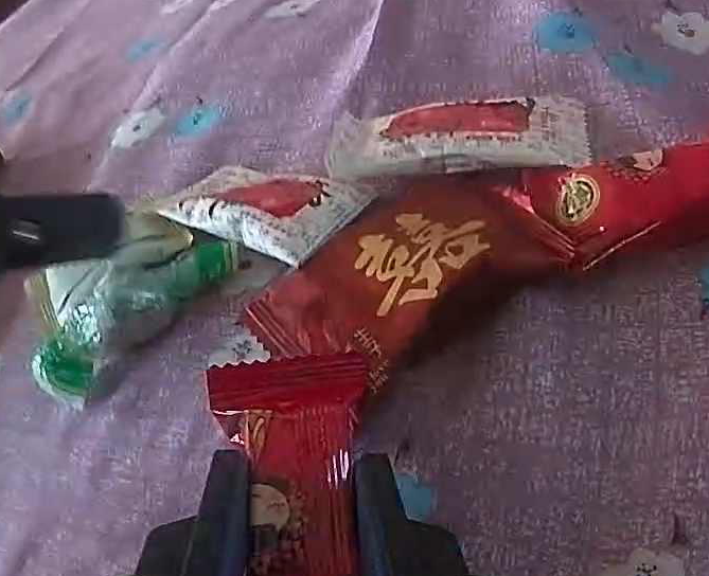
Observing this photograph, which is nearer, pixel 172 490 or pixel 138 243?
pixel 172 490

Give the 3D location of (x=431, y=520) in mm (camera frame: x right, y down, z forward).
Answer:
(17, 48, 129)

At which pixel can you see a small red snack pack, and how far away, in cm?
(300, 527), 11.1 cm

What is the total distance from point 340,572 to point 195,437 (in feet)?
0.224

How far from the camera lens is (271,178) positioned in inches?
8.17

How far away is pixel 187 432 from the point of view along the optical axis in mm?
162

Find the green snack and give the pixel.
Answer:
[128,305]

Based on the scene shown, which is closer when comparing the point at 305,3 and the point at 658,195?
the point at 658,195

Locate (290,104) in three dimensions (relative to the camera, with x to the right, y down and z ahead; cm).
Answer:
(-2.3, -7.0, 24.0)

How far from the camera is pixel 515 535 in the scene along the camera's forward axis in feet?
0.395

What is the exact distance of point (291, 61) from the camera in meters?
0.259

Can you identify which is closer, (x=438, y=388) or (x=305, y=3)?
(x=438, y=388)

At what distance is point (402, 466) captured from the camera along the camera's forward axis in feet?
0.455

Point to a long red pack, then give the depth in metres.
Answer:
(650,199), 0.146 metres

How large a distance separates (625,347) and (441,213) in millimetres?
58

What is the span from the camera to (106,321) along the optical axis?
6.89 inches

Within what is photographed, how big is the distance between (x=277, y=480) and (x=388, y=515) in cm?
2.8

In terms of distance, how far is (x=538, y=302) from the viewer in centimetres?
15.4

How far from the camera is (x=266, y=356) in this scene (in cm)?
16.9

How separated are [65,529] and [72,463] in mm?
21
